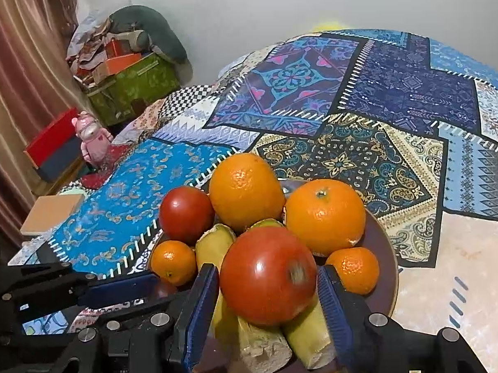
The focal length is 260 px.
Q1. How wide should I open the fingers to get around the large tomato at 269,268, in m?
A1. 0.045 meters

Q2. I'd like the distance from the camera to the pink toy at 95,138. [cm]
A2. 76.3 centimeters

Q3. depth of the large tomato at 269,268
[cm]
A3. 10.7 centimeters

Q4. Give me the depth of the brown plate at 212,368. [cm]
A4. 13.2 centimeters

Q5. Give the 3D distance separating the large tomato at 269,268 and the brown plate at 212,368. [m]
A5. 0.084 meters

